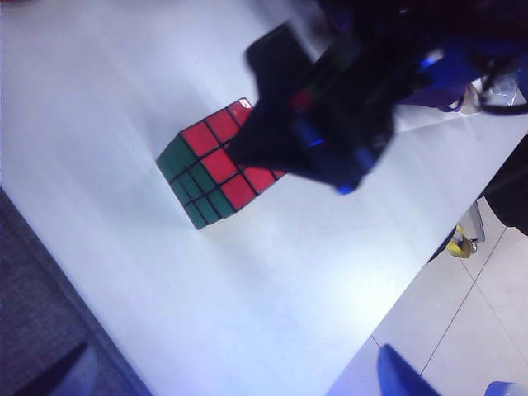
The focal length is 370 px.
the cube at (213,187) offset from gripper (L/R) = left: 1 inch
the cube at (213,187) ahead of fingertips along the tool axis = 5 inches
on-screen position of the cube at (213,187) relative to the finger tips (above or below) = above
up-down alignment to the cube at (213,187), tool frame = down: 1 inch
